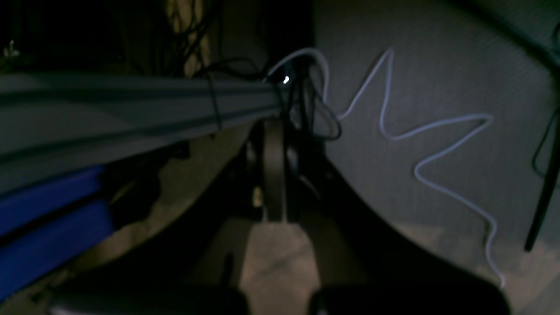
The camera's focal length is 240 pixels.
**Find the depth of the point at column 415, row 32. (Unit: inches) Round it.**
~11 in.

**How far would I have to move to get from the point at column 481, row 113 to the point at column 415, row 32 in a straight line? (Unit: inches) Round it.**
~5 in.

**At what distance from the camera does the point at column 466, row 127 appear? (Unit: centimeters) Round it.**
~28 cm.

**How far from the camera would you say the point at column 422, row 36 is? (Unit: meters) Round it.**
~0.27 m.

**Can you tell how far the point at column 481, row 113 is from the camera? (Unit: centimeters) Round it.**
~27 cm.

